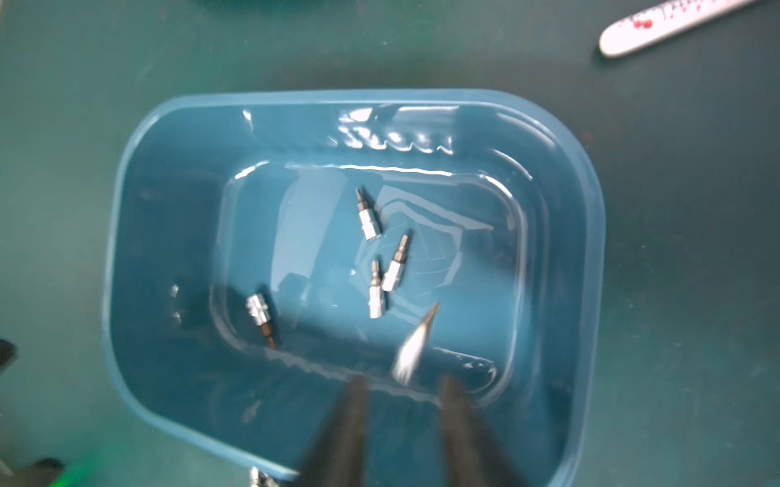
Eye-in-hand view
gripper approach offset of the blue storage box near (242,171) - 5.8 in
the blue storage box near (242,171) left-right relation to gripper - left
